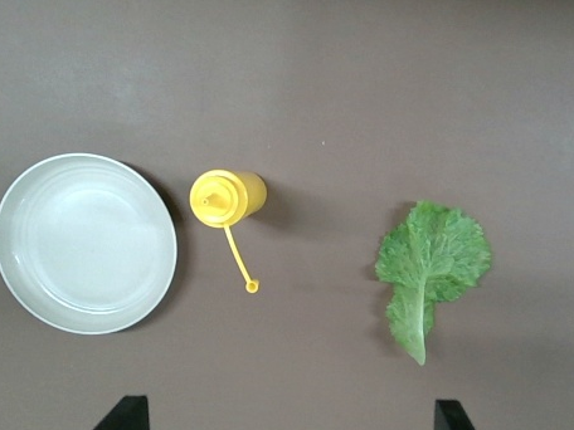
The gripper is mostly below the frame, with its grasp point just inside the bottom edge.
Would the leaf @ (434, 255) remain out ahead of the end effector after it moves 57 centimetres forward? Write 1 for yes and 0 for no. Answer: 0
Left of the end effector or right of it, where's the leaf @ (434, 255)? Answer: Right
